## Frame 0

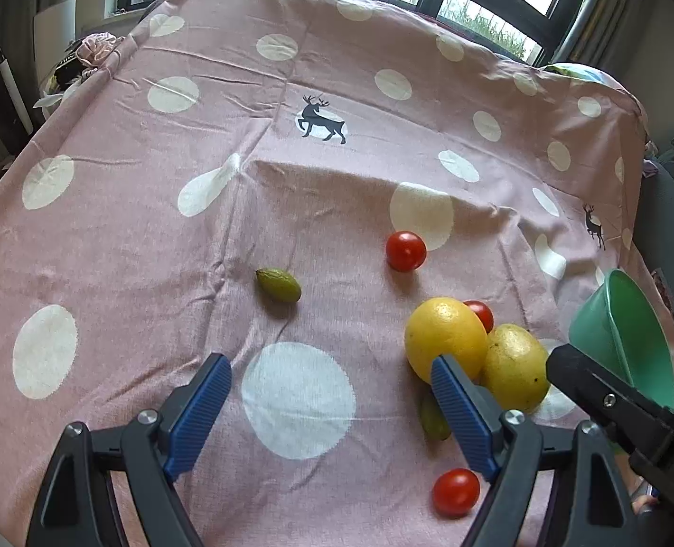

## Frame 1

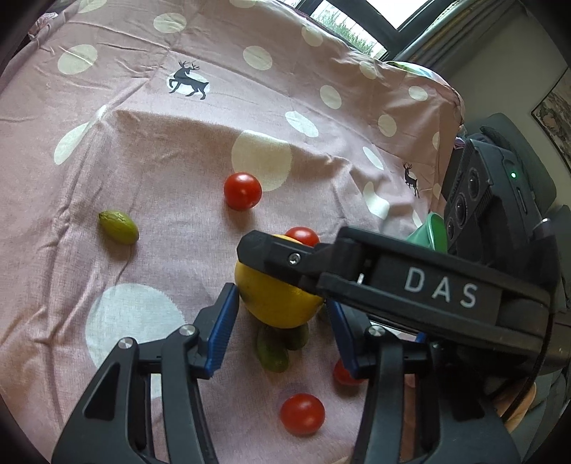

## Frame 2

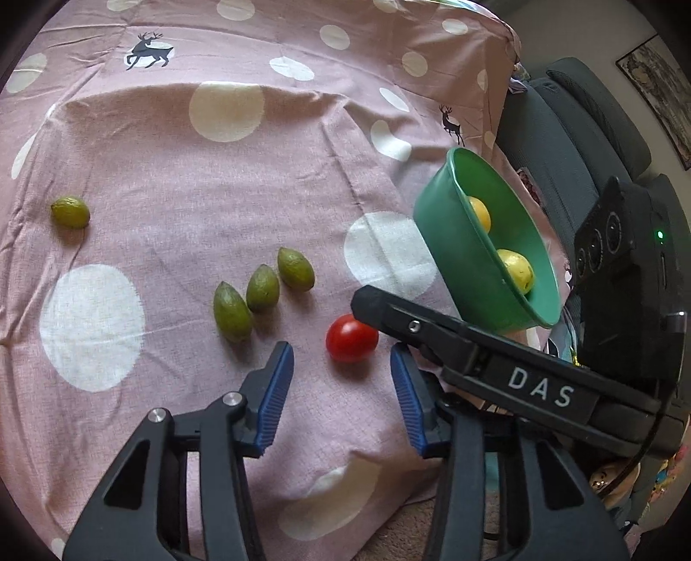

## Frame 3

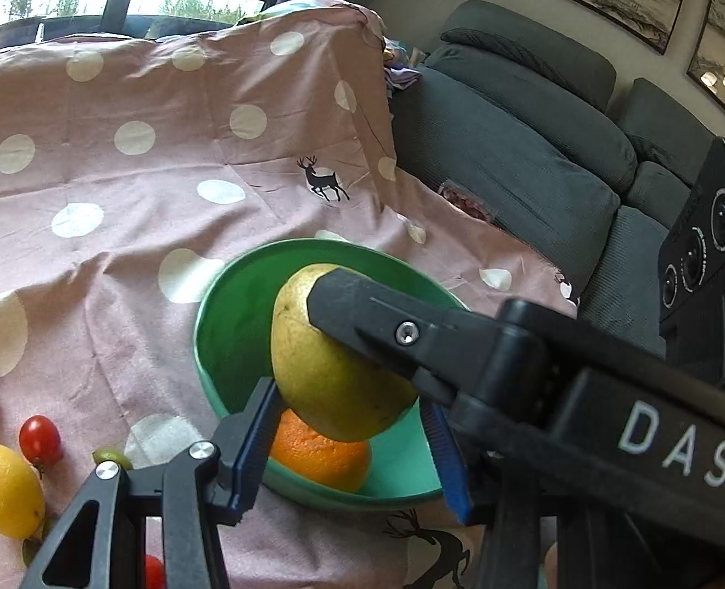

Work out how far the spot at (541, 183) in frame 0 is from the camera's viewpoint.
0.446 metres
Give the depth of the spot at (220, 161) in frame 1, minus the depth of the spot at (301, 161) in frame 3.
-0.366 metres
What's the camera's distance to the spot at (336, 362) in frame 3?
0.096 metres
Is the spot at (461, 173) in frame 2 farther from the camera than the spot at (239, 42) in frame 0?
nope
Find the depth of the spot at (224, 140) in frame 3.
0.483 metres
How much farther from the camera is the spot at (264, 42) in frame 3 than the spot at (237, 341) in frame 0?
0.362 metres
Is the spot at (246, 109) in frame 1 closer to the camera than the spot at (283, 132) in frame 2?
nope
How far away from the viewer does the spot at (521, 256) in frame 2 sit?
0.267 metres
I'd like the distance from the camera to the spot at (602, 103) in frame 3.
0.693 metres
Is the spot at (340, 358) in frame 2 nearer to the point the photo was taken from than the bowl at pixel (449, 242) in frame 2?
yep
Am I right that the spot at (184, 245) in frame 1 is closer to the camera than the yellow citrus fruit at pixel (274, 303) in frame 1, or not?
nope
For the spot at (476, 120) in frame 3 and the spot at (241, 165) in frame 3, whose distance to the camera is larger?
the spot at (476, 120) in frame 3
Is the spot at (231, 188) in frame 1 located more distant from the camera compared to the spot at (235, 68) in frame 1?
nope
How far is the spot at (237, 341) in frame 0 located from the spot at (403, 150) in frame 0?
0.314 metres
